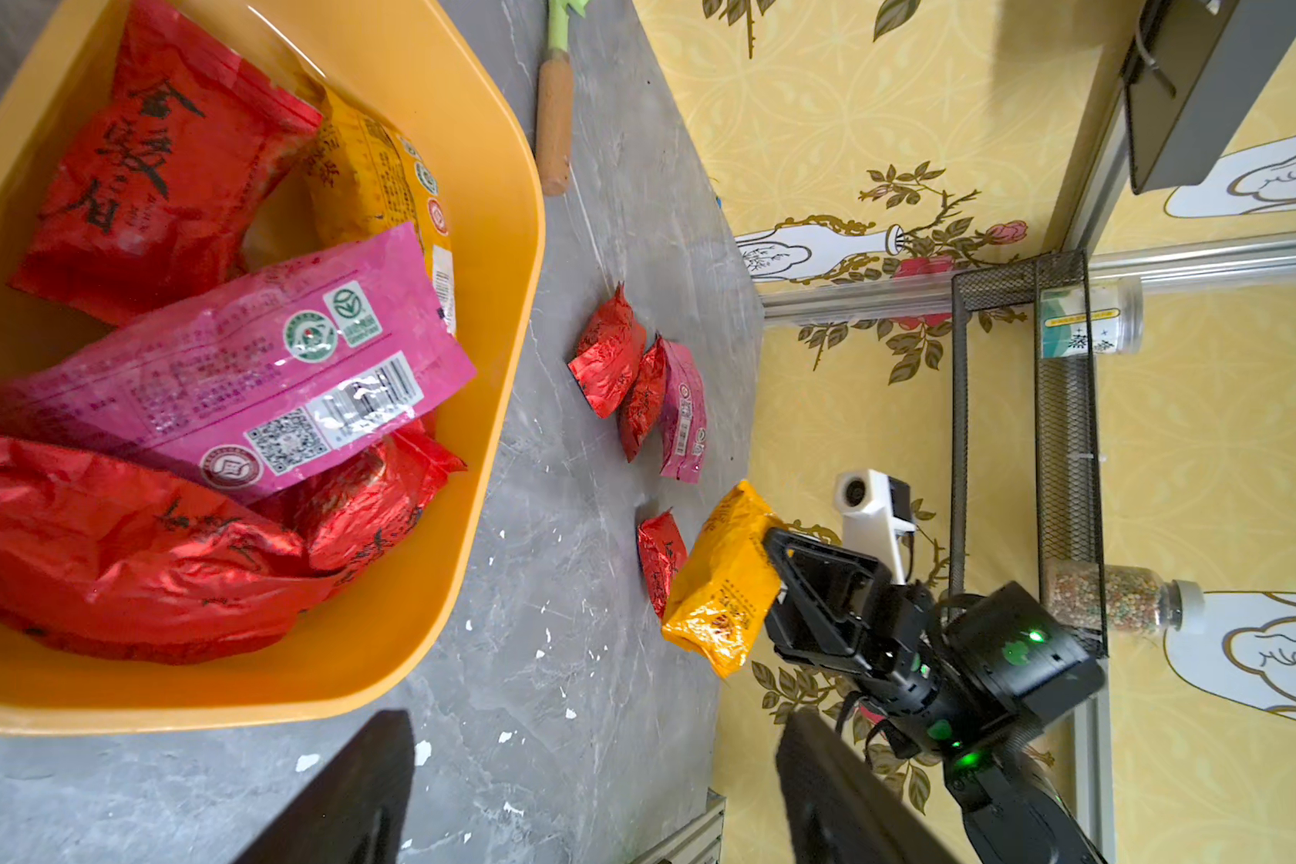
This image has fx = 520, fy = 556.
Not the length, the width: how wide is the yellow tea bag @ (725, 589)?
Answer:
I'd estimate 60mm.
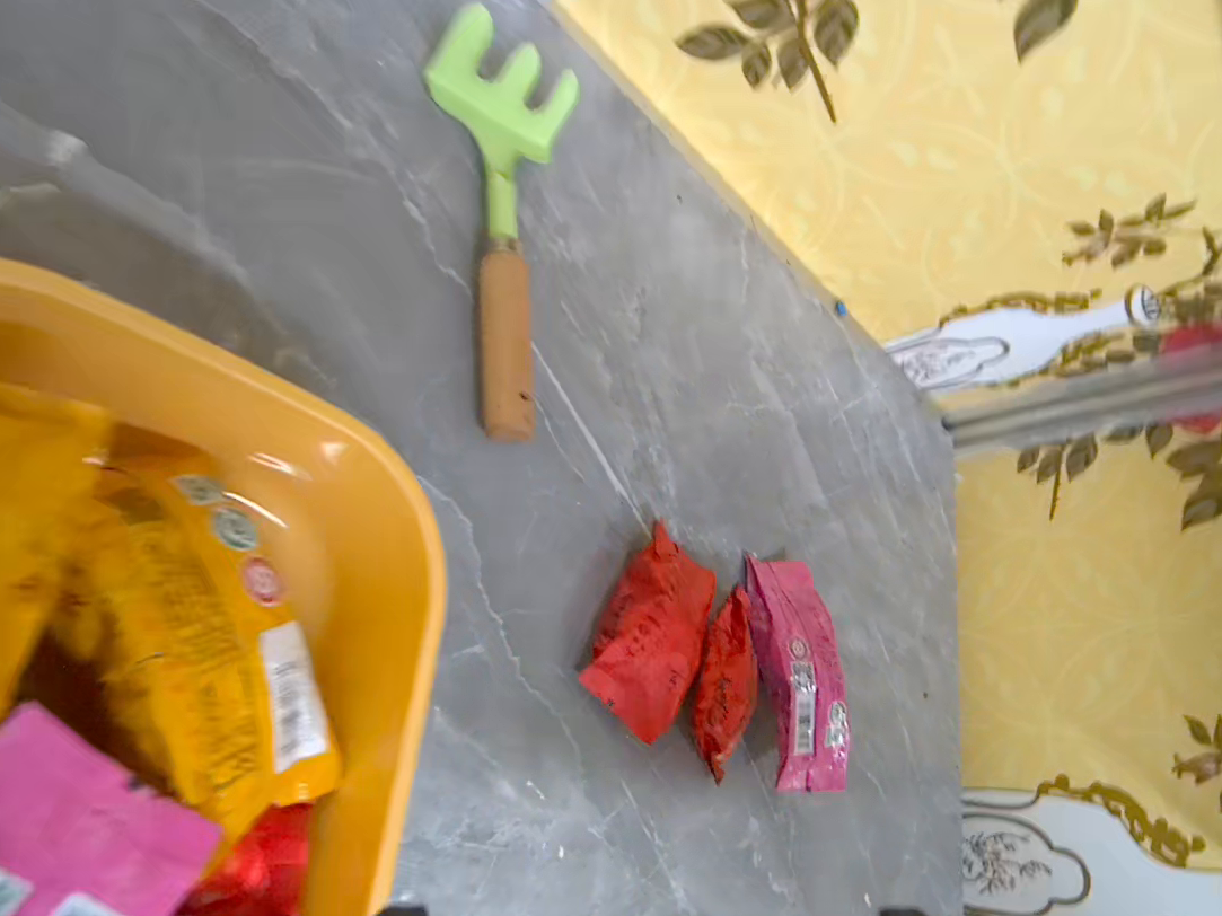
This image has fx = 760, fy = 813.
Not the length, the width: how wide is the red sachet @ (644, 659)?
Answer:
I'd estimate 55mm.
